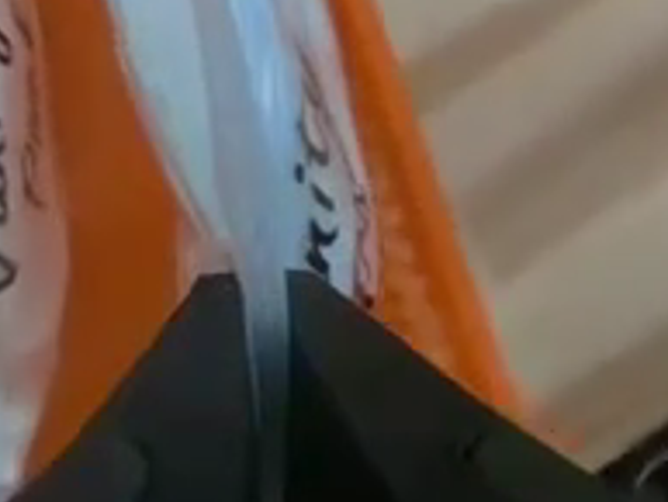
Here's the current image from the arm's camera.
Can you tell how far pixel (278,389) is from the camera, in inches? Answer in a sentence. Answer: The distance from the camera to pixel (278,389) is 3.5 in.
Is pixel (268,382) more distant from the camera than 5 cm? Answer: Yep
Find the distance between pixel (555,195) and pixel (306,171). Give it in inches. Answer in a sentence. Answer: distance from pixel (555,195) to pixel (306,171) is roughly 5.8 in
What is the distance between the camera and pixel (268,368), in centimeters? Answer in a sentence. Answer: Pixel (268,368) appears at a camera distance of 8.7 cm.
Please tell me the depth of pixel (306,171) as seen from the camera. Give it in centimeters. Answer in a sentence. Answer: In camera coordinates, pixel (306,171) has a depth of 11.6 cm.
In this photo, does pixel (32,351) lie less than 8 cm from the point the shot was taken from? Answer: Nope
